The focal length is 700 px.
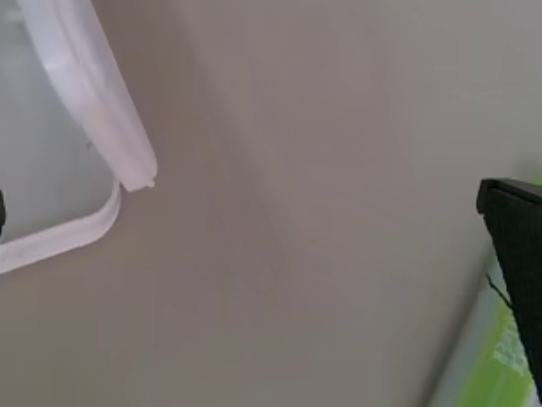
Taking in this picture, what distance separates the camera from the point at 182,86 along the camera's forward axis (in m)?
0.240

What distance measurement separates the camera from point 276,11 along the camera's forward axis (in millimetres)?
261

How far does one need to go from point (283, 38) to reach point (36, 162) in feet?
0.329

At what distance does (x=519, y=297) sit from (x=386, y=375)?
0.126m

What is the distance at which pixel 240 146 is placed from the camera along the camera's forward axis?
235 mm

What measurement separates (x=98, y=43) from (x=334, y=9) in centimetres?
13.9

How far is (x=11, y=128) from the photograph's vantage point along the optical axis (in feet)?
0.727

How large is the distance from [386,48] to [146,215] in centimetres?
11.1

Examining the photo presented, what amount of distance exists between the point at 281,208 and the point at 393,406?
6.7 centimetres

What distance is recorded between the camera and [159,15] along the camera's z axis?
0.250 metres

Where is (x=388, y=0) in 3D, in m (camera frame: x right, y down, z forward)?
(0.045, -0.078, 0.272)

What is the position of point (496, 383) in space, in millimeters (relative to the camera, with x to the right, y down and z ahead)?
(62, 50, 208)

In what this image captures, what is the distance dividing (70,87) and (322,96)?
12.7 cm

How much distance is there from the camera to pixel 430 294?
229 mm

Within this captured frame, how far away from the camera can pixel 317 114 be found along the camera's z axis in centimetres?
24.6

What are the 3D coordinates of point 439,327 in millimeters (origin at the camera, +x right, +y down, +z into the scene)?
(51, 38, 226)

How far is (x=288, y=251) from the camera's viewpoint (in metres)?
0.224

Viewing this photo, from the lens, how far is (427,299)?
22.9 centimetres
